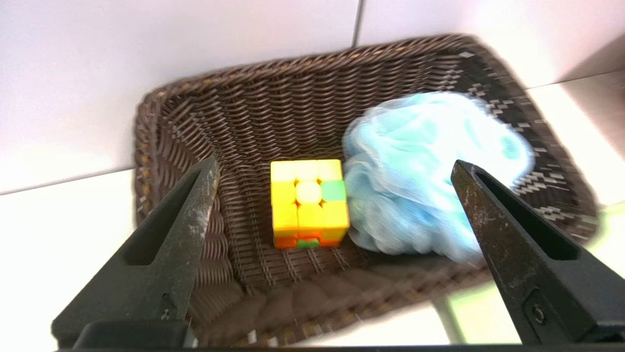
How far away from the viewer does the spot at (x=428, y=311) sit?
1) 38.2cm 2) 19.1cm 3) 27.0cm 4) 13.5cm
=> 3
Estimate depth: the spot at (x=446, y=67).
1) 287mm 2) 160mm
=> 1
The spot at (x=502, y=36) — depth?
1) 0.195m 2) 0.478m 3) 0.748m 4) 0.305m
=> 4
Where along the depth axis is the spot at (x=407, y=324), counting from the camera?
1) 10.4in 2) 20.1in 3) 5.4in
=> 1
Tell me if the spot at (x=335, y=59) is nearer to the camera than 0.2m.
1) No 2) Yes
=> 1
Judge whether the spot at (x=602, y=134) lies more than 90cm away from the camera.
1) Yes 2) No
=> 2
